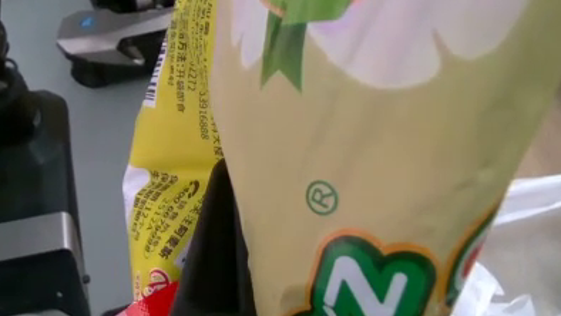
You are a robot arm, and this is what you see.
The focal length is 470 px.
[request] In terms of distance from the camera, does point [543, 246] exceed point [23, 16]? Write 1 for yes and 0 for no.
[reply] 0
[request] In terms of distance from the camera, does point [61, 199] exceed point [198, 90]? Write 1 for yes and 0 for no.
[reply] 1
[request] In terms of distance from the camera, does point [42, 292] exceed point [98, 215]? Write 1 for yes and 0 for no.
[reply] 0
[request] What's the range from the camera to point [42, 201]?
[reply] 50.1 centimetres
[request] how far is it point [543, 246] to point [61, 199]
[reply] 53.0 centimetres
